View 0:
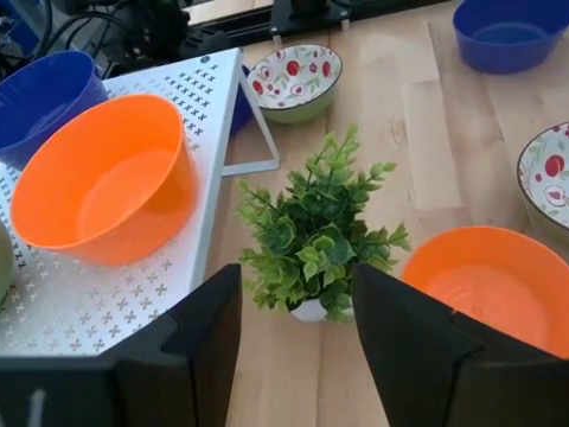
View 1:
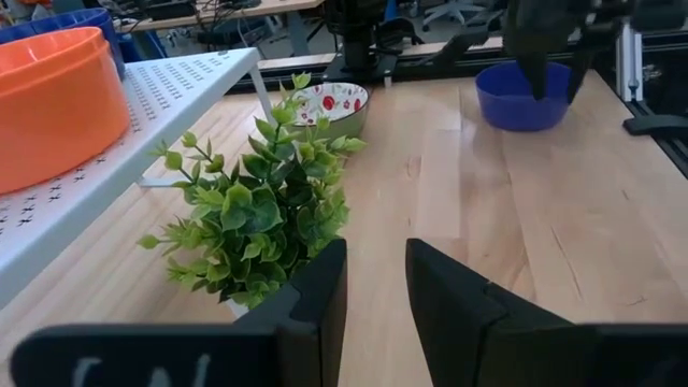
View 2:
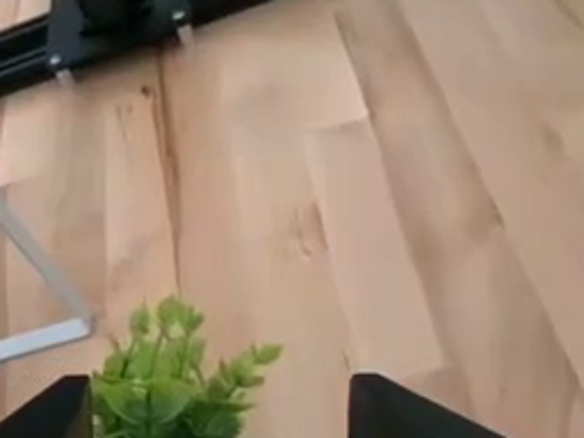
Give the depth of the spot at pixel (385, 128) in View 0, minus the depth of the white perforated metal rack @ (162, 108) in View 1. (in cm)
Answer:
21.9 centimetres
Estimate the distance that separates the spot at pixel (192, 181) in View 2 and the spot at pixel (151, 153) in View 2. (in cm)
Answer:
4.8 centimetres
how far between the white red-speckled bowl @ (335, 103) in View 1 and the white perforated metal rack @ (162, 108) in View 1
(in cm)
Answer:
28.8 centimetres
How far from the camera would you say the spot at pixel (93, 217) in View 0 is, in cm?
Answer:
26.6 centimetres
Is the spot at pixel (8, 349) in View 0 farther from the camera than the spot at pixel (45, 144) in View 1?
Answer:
yep
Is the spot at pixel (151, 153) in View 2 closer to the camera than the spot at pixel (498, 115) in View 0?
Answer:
nope
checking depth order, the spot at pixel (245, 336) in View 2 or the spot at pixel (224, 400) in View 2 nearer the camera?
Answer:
the spot at pixel (224, 400) in View 2
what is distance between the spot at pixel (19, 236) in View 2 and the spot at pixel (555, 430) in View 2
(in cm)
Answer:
27.8 centimetres
